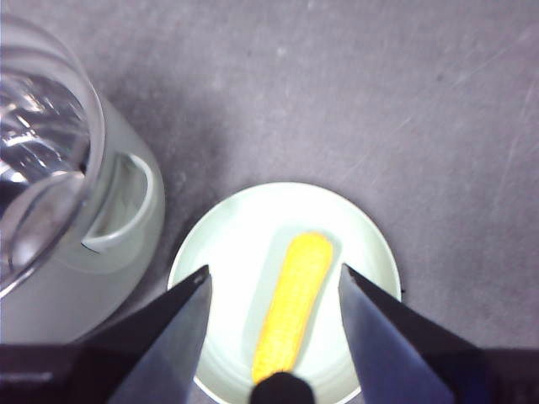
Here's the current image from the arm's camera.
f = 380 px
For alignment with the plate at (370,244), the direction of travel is right.
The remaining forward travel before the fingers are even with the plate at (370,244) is 7.4 inches.
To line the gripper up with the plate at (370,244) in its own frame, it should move 3.4 inches to the right and 3.5 inches down.
